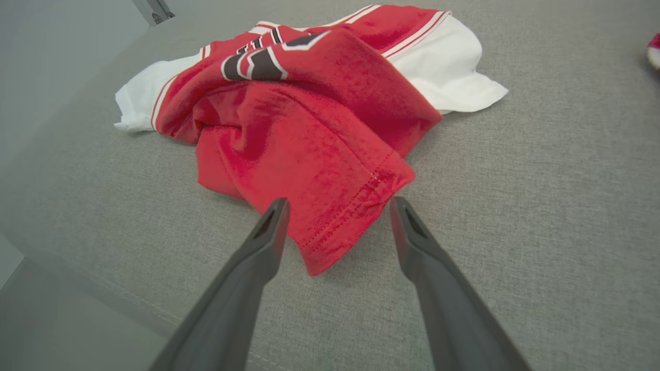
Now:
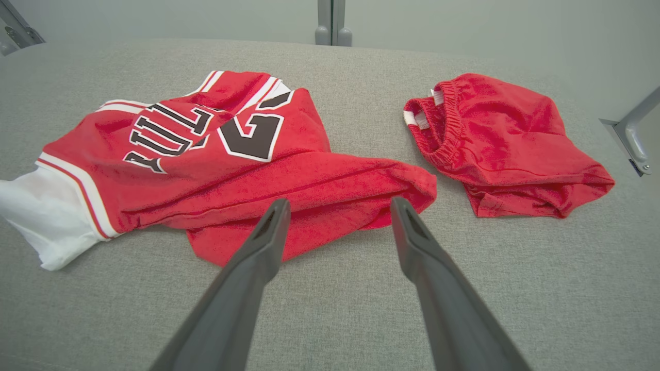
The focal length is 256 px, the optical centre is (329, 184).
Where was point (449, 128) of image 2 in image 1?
out of view
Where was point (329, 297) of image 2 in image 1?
[568, 308]
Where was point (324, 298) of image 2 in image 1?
[558, 309]
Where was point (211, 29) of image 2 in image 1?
out of view
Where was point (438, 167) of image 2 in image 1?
out of view
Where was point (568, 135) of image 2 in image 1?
out of view
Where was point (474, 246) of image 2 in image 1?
out of view
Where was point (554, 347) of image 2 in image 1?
out of view
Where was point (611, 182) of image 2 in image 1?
out of view
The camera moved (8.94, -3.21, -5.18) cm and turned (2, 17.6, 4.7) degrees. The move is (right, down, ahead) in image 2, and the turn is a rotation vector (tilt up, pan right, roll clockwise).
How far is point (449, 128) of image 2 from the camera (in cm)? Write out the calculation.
Same point in image 1: out of view, so can't triangulate
Estimated depth ≈ 24.7 cm
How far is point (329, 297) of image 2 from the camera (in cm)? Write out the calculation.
Same point in image 1: (568, 308)
Lens distortion: too large to triangulate
Estimated depth ≈ 21.6 cm
